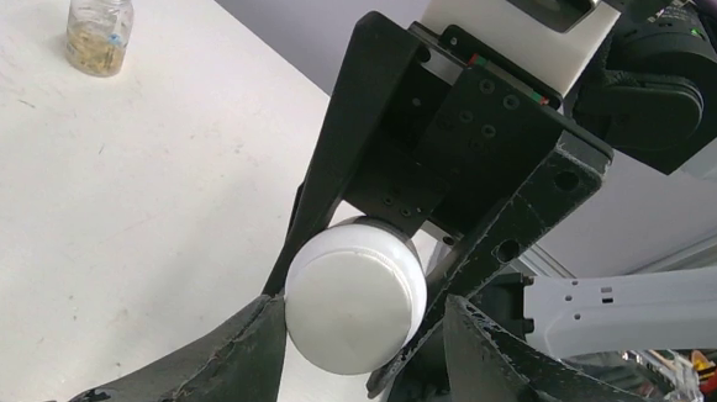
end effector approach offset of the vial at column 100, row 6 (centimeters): 33.8
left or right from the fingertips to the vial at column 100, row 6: left
